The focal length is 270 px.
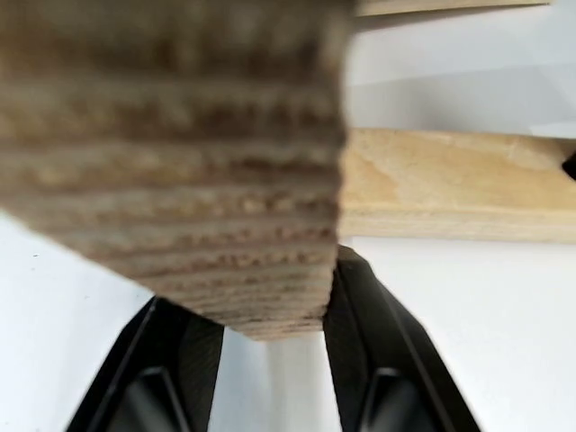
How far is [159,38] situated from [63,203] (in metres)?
0.029

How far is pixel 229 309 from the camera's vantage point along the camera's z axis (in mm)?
68

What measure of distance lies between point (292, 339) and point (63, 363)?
0.090 meters

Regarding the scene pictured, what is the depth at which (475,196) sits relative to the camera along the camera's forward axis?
0.096 meters

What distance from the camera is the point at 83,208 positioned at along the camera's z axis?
44mm

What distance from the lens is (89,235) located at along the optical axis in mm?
48

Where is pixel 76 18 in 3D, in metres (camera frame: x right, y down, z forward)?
(-0.026, -0.027, 0.034)

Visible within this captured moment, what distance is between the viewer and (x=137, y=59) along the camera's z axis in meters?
0.035

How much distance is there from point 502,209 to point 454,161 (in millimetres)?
23

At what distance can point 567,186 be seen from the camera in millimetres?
98

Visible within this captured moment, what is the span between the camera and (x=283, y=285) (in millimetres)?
63

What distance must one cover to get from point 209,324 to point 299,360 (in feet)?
0.158

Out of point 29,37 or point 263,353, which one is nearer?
point 29,37

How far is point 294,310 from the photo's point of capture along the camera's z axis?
0.076 meters

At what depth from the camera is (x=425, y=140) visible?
0.104 metres

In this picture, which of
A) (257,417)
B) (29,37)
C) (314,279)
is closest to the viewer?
(29,37)

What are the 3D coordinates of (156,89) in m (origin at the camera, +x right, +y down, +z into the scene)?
(-0.016, -0.019, 0.036)

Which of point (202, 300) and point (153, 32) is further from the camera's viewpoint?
point (202, 300)

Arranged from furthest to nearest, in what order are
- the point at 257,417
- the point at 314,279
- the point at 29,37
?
the point at 257,417 → the point at 314,279 → the point at 29,37

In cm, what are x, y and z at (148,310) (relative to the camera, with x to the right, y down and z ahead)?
(-3.1, 1.8, 6.4)

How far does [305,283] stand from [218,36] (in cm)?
4.9

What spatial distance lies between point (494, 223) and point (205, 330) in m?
0.107

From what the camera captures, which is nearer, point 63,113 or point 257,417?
point 63,113
